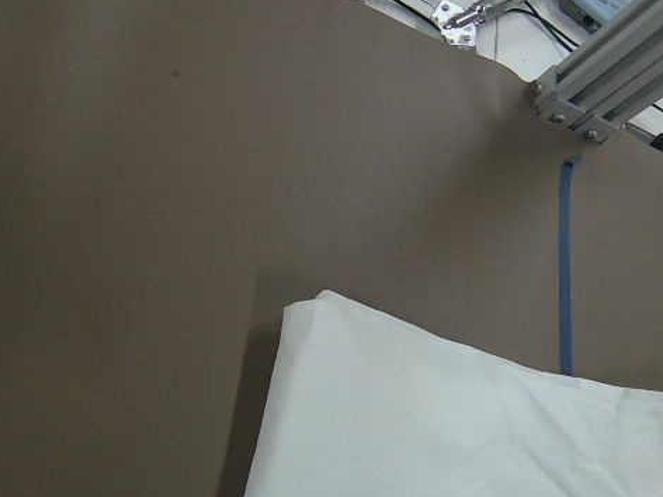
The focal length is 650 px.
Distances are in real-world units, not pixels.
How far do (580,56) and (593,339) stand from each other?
7.62 inches

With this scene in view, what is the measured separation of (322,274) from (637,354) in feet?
0.771

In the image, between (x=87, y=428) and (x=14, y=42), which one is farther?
(x=14, y=42)

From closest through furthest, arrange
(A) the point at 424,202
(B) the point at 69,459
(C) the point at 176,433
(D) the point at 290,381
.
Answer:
(B) the point at 69,459
(C) the point at 176,433
(D) the point at 290,381
(A) the point at 424,202

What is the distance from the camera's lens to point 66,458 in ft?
0.903

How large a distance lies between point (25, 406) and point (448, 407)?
0.691 ft

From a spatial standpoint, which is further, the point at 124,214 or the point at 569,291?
the point at 569,291

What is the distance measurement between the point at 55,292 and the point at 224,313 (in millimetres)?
77

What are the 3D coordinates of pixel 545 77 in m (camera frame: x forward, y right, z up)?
(0.475, 0.157, 0.125)

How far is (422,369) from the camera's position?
361 millimetres

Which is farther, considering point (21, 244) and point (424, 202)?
point (424, 202)

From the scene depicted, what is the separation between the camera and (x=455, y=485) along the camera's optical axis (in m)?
0.342

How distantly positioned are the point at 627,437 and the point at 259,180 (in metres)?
0.280

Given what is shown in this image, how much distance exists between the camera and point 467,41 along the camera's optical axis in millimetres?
632

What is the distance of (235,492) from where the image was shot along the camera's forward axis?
0.298 metres

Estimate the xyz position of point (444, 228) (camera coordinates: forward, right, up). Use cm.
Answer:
(40.9, 7.1, 1.3)

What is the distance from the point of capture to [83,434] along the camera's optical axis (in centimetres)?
28.1

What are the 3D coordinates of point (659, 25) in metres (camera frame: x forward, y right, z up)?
(0.395, 0.201, 0.137)

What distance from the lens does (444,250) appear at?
0.402 m

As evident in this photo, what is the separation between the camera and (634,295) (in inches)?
18.04

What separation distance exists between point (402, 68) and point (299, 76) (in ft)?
0.263

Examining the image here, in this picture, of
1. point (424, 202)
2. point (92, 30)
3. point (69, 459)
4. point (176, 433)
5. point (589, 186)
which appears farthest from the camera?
point (589, 186)

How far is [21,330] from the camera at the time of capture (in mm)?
287
